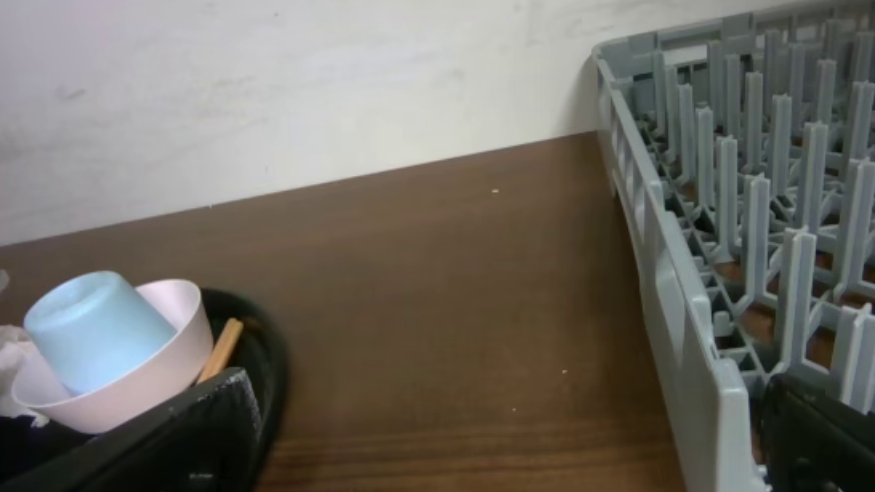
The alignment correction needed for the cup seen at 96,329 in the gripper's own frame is 9.9 in left and 5.2 in down.
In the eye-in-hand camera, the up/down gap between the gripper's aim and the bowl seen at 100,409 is 6.8 in down.
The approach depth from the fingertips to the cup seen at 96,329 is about 7.3 in.
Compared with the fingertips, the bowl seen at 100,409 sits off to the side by 9.7 in left.
